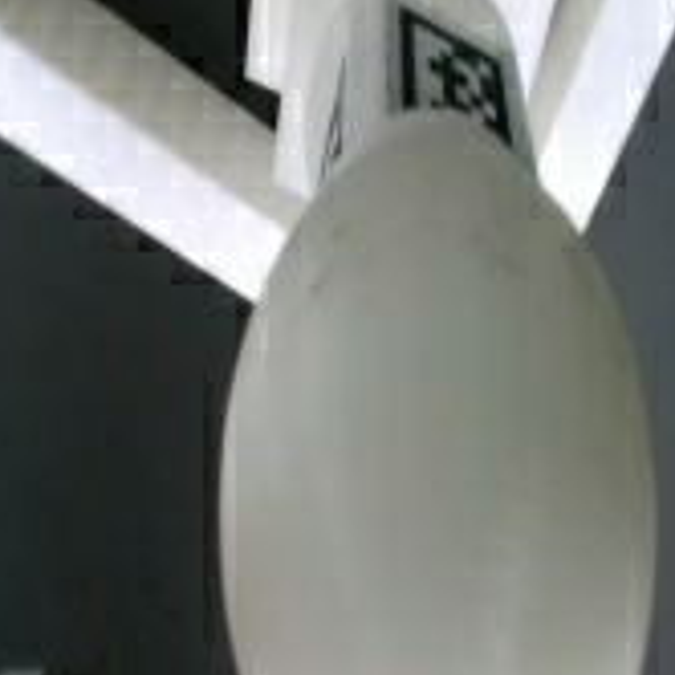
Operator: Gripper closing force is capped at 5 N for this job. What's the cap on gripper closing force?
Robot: 5 N
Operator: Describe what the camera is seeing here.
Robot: A blurry close-up of a smooth, pale rounded object, with a black-and-white square marker and white bars behind it against a dark background.
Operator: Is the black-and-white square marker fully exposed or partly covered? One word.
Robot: Covered
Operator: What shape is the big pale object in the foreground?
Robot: It's a smooth, rounded oval, a bit like an egg.
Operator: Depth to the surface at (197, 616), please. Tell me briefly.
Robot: Relative to the camera, the surface at (197, 616) sits at a depth of 33.0 centimeters.
